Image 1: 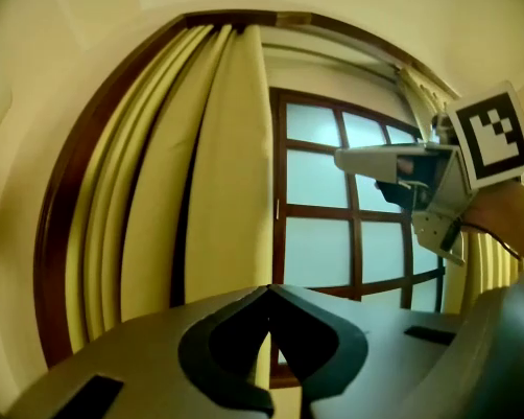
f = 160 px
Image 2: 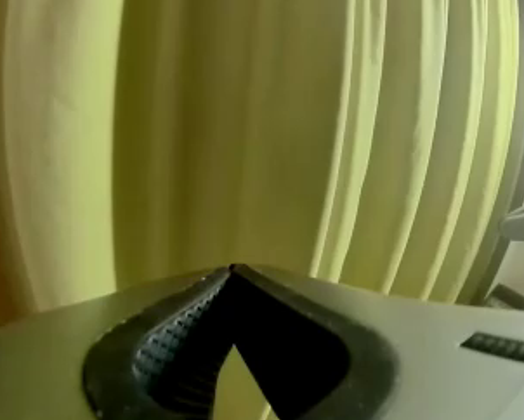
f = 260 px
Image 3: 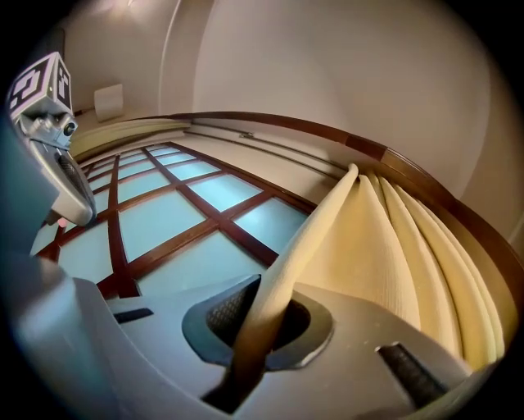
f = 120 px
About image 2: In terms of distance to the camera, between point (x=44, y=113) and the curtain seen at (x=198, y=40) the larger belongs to the curtain seen at (x=198, y=40).
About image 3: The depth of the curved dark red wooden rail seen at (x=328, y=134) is 49.9 cm.
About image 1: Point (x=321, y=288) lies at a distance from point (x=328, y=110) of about 73.1 cm.
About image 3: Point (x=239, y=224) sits 32.1 cm from the camera.
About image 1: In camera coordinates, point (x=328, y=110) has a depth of 61.6 cm.
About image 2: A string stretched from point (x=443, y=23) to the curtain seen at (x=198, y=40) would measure 66.4 cm.
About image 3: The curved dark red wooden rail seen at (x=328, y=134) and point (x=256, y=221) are 53.5 cm apart.
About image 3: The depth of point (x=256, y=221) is 34.5 cm.
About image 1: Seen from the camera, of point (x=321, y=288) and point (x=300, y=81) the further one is point (x=300, y=81).
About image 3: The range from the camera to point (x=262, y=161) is 74.9 cm.
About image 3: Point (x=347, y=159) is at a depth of 56.2 cm.
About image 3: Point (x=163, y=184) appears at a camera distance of 41.4 cm.
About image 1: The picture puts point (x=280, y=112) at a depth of 58.3 cm.
